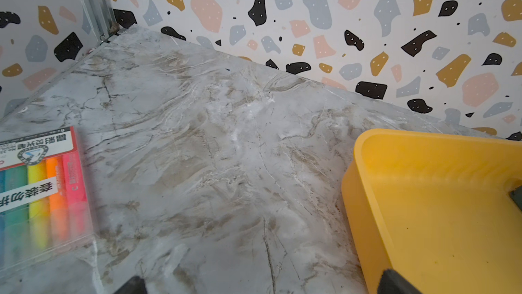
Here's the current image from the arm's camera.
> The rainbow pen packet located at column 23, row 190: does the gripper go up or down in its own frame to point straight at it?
Down
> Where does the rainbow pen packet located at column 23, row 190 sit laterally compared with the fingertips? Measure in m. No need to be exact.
Left by 0.22 meters
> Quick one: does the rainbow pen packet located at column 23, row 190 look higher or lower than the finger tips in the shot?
Higher
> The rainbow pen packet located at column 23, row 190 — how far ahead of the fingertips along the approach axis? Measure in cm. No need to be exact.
11 centimeters
